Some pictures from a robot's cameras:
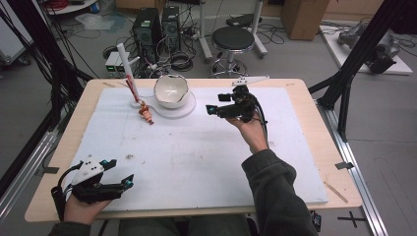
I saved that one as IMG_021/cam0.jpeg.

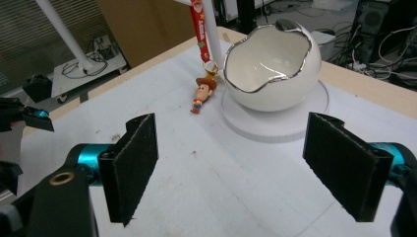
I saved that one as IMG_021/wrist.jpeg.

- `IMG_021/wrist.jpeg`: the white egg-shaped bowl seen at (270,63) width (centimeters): 12.1
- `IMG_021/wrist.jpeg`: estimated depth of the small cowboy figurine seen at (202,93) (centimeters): 38.1
